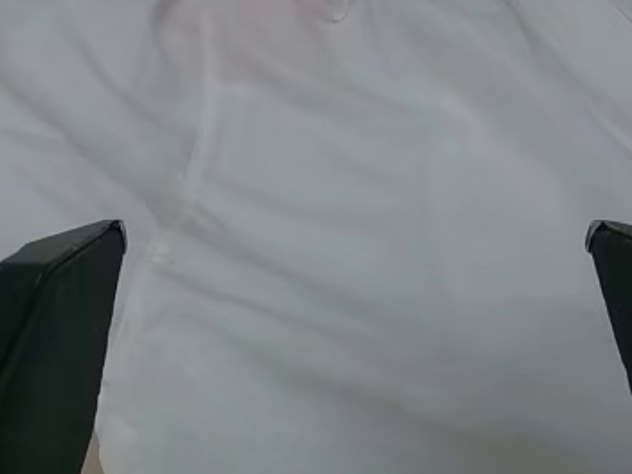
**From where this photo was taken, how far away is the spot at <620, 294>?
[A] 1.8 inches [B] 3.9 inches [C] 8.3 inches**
[B]

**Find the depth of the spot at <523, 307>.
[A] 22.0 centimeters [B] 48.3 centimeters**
[A]

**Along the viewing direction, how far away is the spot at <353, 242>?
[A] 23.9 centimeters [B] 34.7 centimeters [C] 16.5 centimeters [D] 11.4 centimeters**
[A]

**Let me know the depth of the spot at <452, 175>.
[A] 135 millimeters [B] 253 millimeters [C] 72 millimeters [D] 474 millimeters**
[B]

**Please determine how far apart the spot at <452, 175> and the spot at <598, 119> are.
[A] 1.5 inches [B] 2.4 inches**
[B]

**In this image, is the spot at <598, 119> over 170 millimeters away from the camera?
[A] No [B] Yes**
[B]

